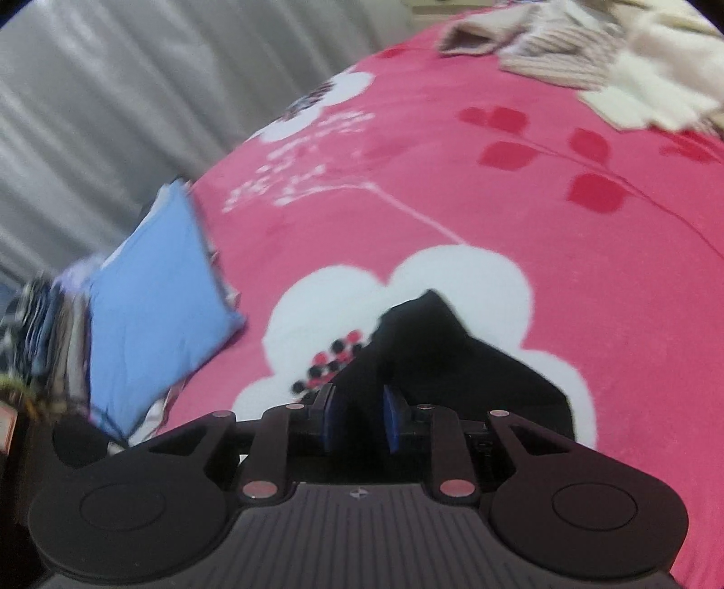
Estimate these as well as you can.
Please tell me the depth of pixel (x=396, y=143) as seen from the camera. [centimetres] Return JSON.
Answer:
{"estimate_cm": 31.8}
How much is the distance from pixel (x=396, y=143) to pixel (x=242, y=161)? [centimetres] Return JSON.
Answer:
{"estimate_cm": 24.2}
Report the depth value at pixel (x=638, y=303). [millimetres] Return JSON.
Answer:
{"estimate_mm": 153}
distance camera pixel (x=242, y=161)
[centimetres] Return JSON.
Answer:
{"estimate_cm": 43.5}
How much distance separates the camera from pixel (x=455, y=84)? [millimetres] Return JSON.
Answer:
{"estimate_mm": 340}
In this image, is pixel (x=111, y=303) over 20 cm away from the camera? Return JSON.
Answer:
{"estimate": true}
